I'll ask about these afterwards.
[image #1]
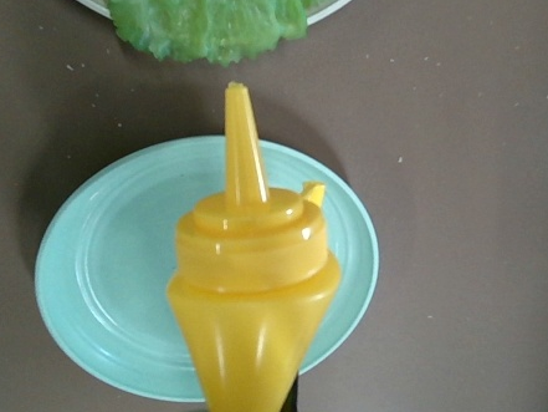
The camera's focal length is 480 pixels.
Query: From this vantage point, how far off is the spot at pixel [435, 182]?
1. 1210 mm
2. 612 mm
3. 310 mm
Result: 3.
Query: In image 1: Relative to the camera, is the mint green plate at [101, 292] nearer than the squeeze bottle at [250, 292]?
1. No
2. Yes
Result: 1.
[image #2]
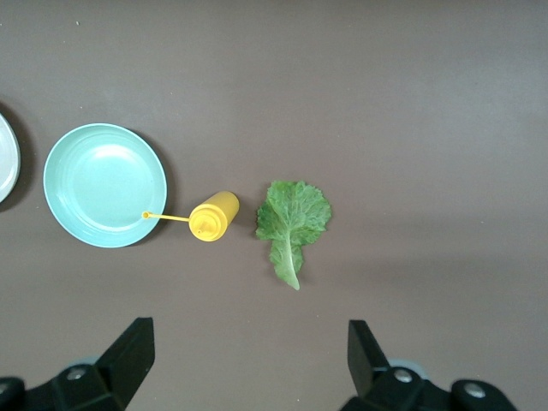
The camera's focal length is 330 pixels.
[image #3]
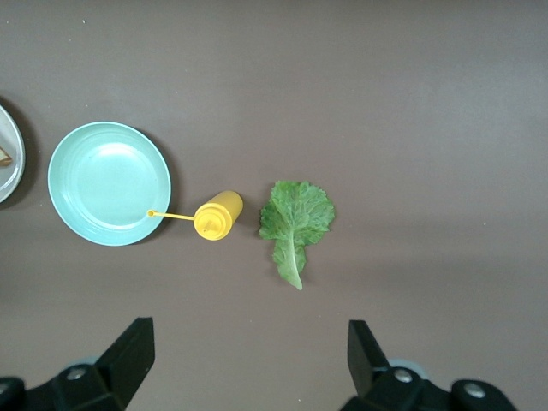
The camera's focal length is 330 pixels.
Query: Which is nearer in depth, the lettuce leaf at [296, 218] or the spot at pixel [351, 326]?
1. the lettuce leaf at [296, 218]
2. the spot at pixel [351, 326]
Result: 2.
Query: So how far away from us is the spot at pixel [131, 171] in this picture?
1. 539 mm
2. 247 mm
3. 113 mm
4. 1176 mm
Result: 1.
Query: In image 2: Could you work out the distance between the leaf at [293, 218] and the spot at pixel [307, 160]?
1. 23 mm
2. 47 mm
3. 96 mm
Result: 3.
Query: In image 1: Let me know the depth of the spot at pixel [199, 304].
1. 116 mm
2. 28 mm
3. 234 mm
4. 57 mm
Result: 1.
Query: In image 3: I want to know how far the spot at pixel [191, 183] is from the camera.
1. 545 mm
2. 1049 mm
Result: 1.
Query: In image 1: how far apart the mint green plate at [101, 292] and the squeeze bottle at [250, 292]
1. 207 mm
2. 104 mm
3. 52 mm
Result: 1.
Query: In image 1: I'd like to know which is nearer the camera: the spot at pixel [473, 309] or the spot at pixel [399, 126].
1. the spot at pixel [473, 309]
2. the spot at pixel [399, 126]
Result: 2.
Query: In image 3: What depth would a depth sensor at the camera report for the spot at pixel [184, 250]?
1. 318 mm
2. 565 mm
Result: 2.
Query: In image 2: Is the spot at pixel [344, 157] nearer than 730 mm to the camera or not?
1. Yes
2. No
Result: 1.
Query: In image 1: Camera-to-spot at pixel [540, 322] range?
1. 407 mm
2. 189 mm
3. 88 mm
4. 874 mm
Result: 1.
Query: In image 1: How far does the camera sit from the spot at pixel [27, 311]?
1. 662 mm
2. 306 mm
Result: 2.
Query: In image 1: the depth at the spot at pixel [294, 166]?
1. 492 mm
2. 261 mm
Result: 2.
